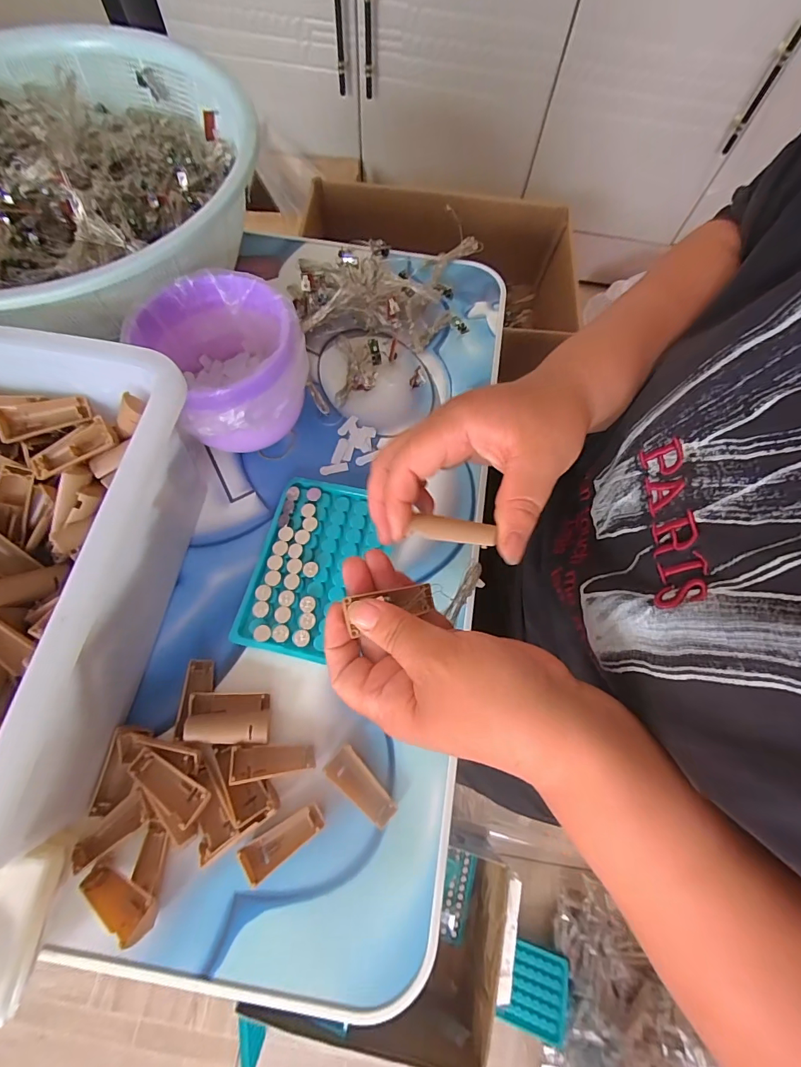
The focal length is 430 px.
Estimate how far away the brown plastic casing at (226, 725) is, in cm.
26.6
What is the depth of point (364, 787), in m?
0.259
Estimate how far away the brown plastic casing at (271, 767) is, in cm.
26.1
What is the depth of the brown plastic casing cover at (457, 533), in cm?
21.7
